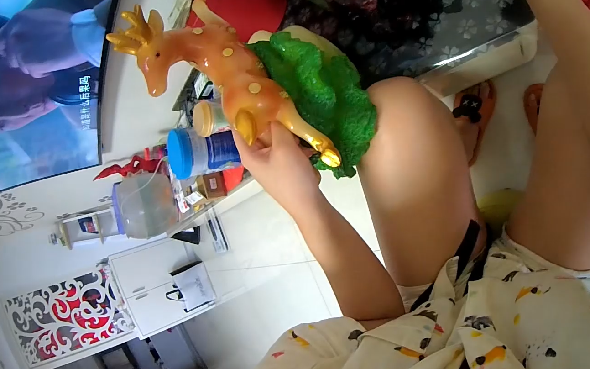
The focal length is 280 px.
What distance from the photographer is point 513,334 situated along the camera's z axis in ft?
0.572

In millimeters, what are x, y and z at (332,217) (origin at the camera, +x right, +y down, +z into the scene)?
(40, 36, 305)

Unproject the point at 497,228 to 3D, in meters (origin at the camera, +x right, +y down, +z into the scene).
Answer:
(0.362, 0.084, 0.409)

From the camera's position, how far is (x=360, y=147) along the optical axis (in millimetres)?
319

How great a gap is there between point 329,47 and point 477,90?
450mm

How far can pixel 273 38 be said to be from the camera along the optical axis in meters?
0.269

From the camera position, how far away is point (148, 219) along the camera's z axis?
4.099ft

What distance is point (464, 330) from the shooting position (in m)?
0.195

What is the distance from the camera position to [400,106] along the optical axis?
29.8 cm

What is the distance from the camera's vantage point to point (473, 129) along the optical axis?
1.924 feet

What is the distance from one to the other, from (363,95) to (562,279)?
29.7 cm

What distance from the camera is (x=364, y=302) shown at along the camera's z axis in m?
0.347

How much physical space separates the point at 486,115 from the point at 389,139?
462 millimetres

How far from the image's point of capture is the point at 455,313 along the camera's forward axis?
0.875ft

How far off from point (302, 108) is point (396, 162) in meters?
0.125

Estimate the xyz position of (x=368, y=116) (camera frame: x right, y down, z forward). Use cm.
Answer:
(8.0, -7.6, 29.7)
